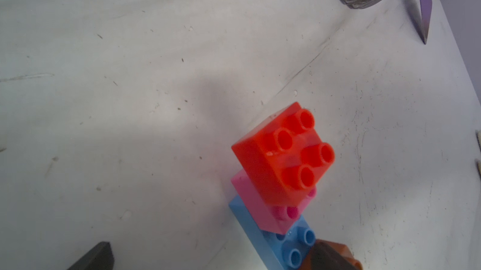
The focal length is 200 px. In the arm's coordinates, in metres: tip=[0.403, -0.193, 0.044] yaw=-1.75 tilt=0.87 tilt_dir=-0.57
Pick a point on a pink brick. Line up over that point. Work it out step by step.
Pink brick: pixel (274, 218)
Spot straight below the gripper: (197, 246)
Error right in the picture: about 0.025 m
Error up in the picture: about 0.015 m
Picture right, in the arm's axes = (cos(yaw), sin(yaw)) = (cos(-1.75), sin(-1.75)) = (-0.178, -0.984)
Picture up, in the arm's axes = (-sin(yaw), cos(yaw)) = (0.984, -0.178)
Move = error right * picture right + error up * picture up = 0.025 * (-0.178, -0.984) + 0.015 * (0.984, -0.178) = (0.010, -0.027) m
Target = tip + move = (0.403, -0.193) + (0.010, -0.027) = (0.413, -0.220) m
Distance to move = sqrt(0.010^2 + (-0.027)^2) = 0.029 m
Lined up to begin with (within 0.02 m)? 0.029 >= 0.02, so no
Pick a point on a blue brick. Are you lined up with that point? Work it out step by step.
Blue brick: pixel (282, 251)
Spot straight below the gripper: (197, 246)
Error right in the picture: about 0.045 m
Error up in the picture: about -0.003 m
Picture right, in the arm's axes = (cos(yaw), sin(yaw)) = (cos(-1.75), sin(-1.75)) = (-0.178, -0.984)
Picture up, in the arm's axes = (-sin(yaw), cos(yaw)) = (0.984, -0.178)
Move = error right * picture right + error up * picture up = 0.045 * (-0.178, -0.984) + (-0.003) * (0.984, -0.178) = (-0.011, -0.044) m
Target = tip + move = (0.403, -0.193) + (-0.011, -0.044) = (0.392, -0.237) m
Distance to move = sqrt((-0.011)^2 + (-0.044)^2) = 0.045 m
Lined up (within 0.02 m)? 0.045 >= 0.02, so no
